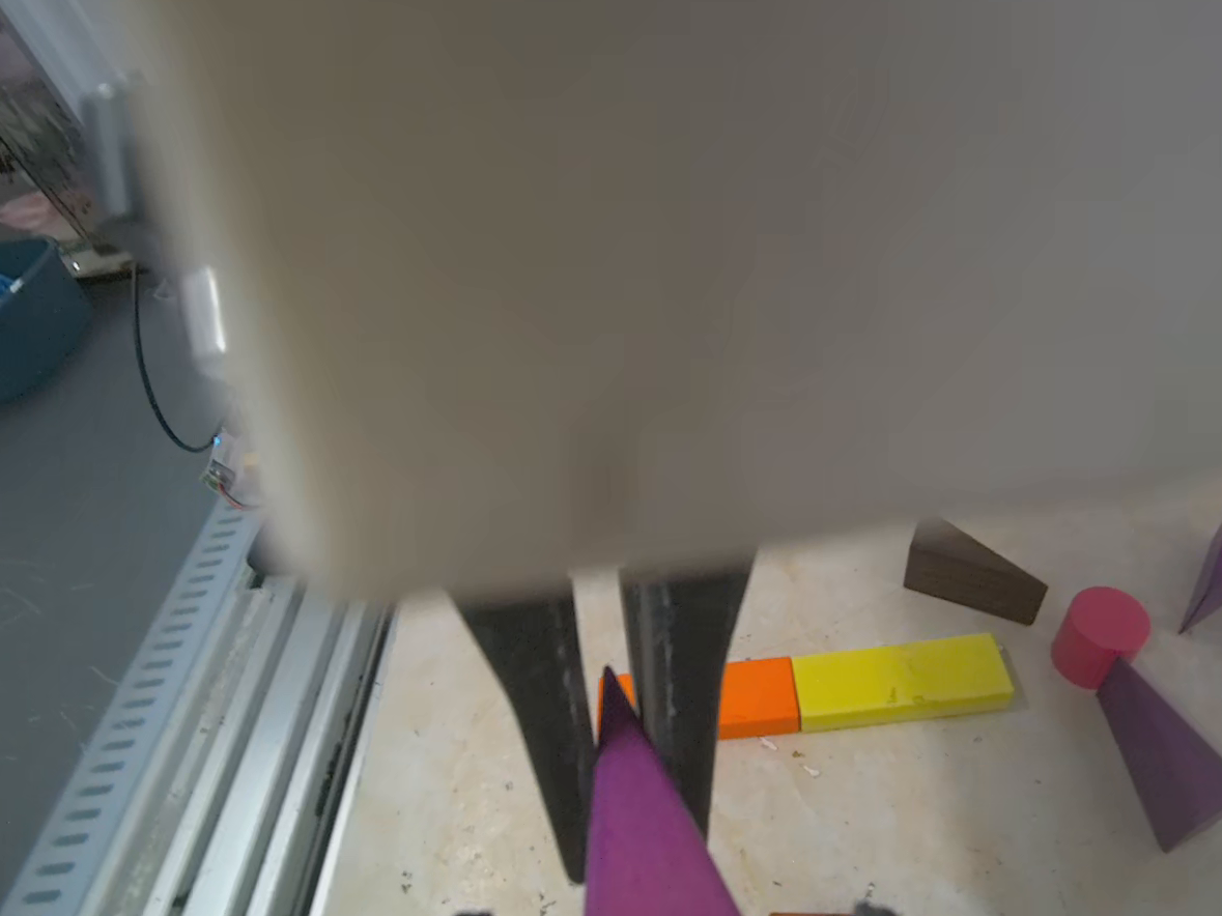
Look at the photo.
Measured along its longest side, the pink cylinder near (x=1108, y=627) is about 4.0 centimeters.
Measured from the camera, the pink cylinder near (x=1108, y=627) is 28.0 centimeters away.
